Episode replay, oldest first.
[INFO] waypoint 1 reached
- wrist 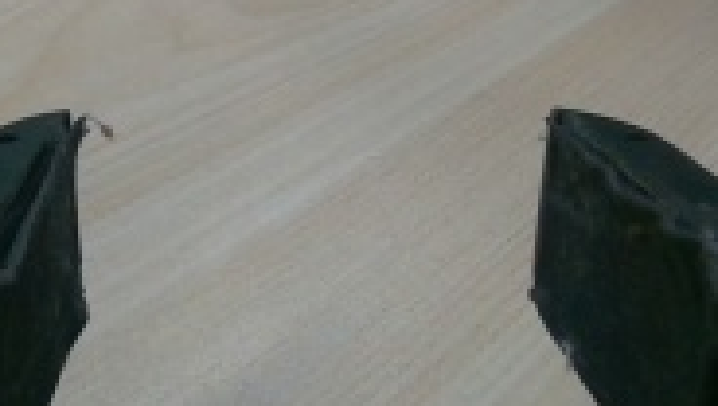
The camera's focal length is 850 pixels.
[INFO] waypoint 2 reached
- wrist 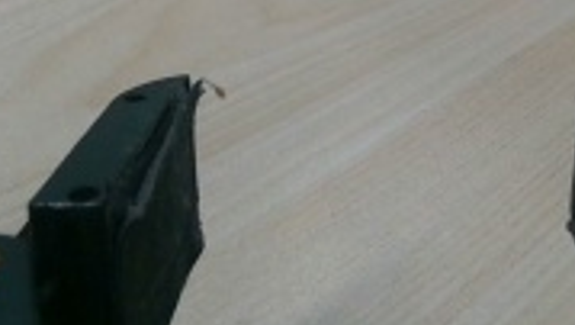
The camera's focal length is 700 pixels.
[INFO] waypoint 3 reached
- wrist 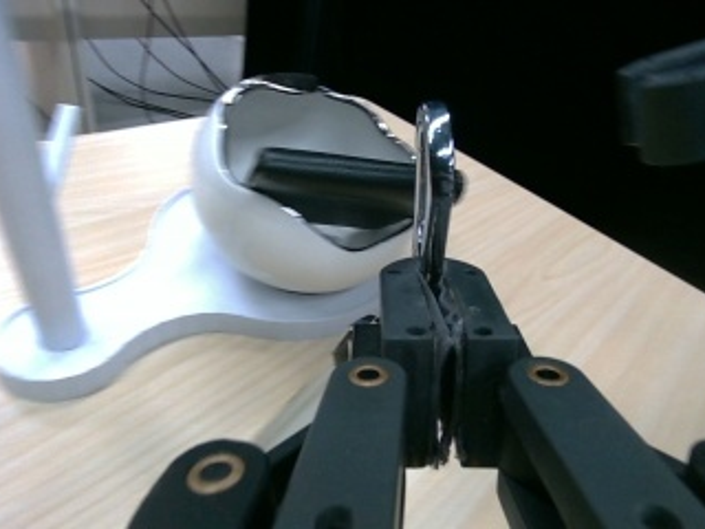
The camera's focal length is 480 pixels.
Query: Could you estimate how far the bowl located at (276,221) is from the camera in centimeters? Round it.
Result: 23 cm.
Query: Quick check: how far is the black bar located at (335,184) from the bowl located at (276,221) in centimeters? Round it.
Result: 4 cm.
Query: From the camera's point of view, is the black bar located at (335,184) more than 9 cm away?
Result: Yes.
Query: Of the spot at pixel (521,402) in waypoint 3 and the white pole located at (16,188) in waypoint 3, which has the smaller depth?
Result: The spot at pixel (521,402) in waypoint 3.
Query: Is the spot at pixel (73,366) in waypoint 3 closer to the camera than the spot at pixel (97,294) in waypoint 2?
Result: No.
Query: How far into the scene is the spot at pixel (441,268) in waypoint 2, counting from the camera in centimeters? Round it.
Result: 16 cm.
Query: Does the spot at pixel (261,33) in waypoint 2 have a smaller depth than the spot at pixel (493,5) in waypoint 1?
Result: Yes.
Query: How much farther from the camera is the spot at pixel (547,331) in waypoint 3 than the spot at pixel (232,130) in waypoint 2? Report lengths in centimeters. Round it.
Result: 15 cm.
